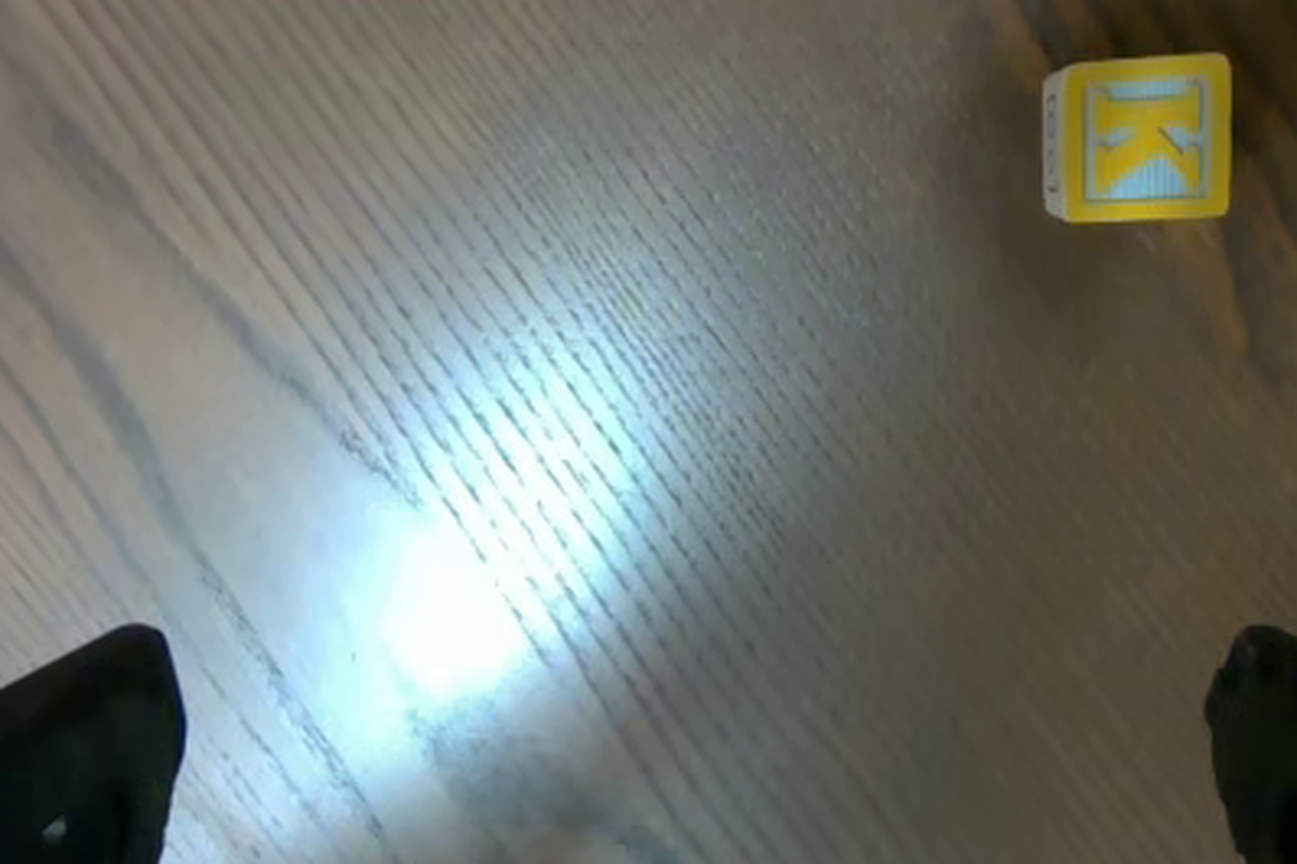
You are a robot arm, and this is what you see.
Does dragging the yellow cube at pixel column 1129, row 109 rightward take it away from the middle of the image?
Yes.
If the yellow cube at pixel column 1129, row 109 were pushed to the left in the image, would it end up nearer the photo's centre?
Yes.
